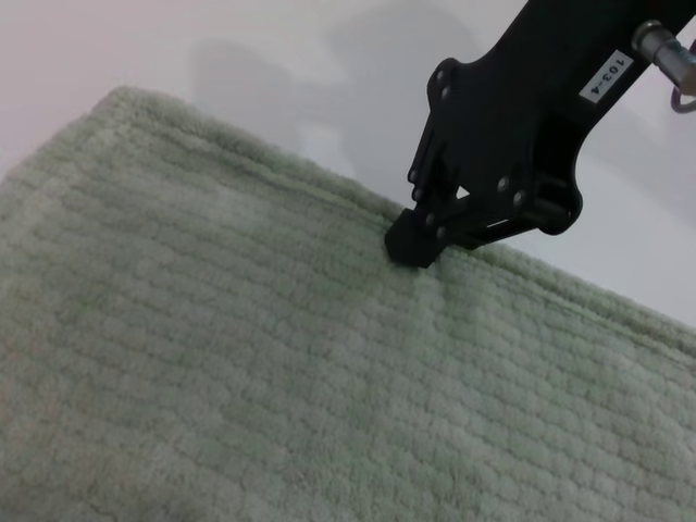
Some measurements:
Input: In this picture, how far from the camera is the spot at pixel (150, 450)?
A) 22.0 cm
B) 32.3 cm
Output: A
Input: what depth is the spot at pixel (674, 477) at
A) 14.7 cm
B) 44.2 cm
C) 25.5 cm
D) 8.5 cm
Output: C
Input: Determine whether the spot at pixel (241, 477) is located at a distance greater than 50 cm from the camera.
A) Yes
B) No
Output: B
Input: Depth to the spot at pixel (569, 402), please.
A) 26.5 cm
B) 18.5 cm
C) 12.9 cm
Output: A
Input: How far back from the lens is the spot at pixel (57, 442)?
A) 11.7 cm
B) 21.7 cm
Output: B
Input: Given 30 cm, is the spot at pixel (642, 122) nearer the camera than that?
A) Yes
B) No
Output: B
